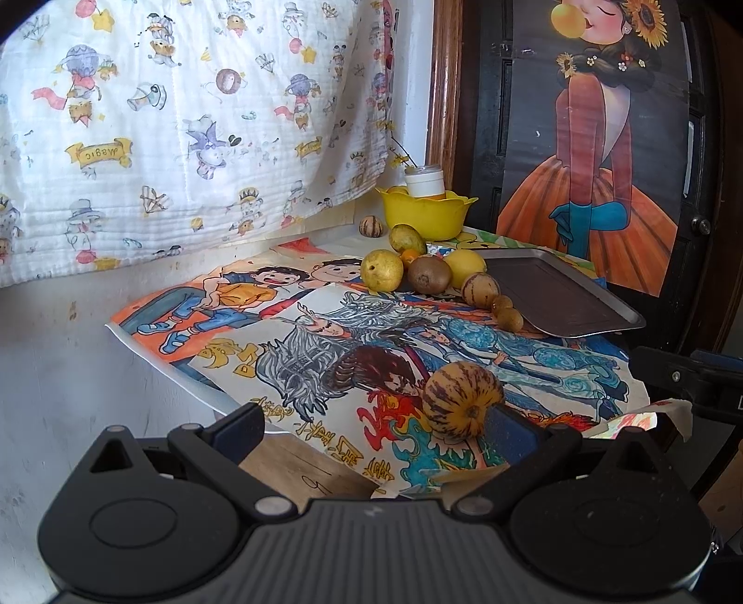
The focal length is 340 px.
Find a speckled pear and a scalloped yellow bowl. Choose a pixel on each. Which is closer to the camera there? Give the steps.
Speckled pear: at (381, 270), depth ~ 40.4 cm
Scalloped yellow bowl: at (425, 211), depth ~ 64.4 cm
Depths: 40.4 < 64.4
Closer: speckled pear
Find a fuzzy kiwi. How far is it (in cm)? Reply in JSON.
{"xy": [430, 275], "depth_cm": 41.6}
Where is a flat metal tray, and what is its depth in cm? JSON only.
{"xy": [557, 297], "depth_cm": 45.7}
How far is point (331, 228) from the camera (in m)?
0.656
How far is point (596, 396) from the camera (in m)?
0.249
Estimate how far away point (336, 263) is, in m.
0.534
